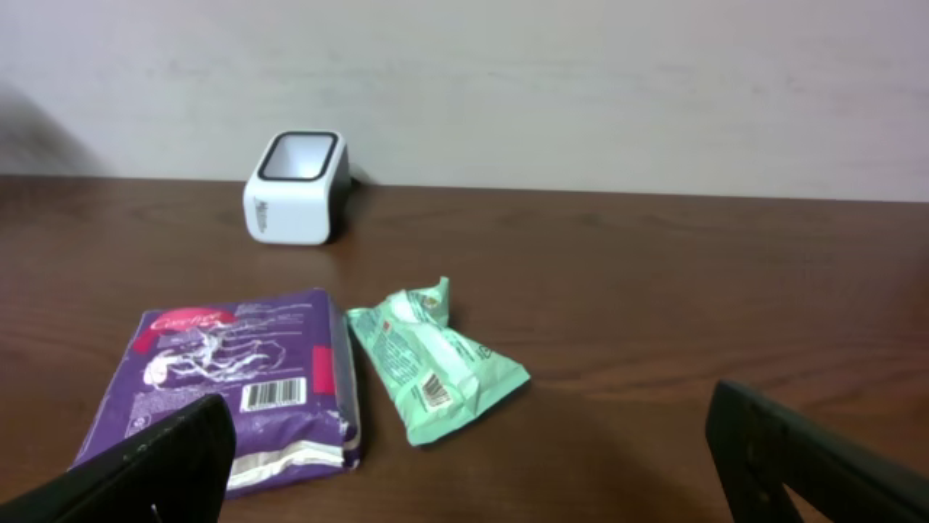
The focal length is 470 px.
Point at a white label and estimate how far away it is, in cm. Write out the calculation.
Location: (282, 392)
Endpoints: (242, 399), (306, 390)
Size in the image = sqrt((306 - 242)^2 + (399 - 390)^2) = 65 px
Actual size: about 3.2 cm
Distance from the camera = focal length * actual size / size in the image = 470 * 3.2 / 65 = 23.1 cm
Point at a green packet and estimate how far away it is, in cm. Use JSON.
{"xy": [446, 376], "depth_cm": 28.5}
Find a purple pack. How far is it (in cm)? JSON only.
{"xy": [259, 350], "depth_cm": 26.7}
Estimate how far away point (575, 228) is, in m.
0.515
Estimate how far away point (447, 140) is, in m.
0.583
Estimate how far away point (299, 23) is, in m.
0.530
